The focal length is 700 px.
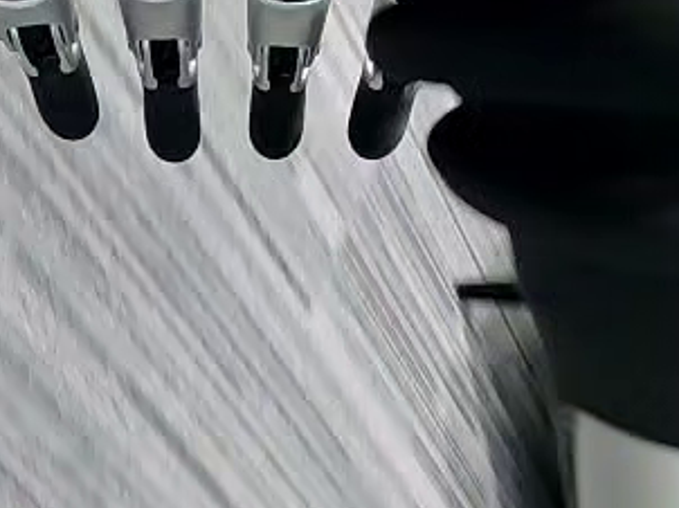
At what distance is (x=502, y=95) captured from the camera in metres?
0.065

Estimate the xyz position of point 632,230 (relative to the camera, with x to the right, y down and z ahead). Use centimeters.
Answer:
(2.3, -0.2, 6.1)

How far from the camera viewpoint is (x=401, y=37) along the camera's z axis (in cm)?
6.9

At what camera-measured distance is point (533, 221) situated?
0.219ft

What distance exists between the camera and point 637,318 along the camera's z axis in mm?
66

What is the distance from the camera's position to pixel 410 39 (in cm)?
6.8

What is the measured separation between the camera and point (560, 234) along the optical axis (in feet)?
0.214

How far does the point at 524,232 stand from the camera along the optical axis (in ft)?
0.226

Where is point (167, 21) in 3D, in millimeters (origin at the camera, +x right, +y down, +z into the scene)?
(-38, -52, 155)

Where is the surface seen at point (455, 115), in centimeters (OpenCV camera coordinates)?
(1.1, -1.3, 7.3)

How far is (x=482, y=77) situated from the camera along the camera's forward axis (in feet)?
0.212

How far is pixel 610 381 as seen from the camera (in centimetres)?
7.1
